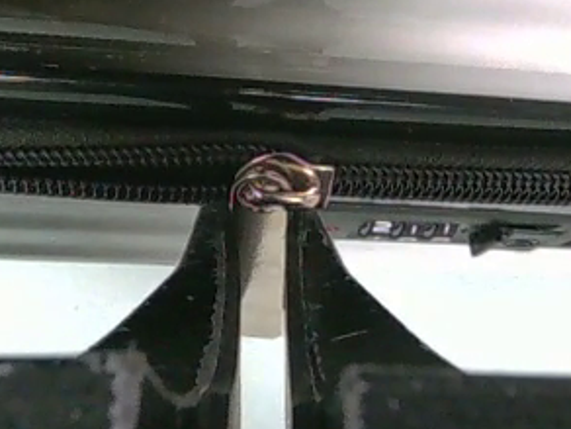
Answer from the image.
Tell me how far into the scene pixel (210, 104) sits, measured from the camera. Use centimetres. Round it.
About 13 cm.
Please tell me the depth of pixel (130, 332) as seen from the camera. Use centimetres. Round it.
I'd say 9 cm.
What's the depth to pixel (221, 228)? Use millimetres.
129 mm.
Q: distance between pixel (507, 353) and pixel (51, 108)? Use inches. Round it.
Somewhere around 7 in.
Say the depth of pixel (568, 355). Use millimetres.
253 mm or so.
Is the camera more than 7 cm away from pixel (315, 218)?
yes
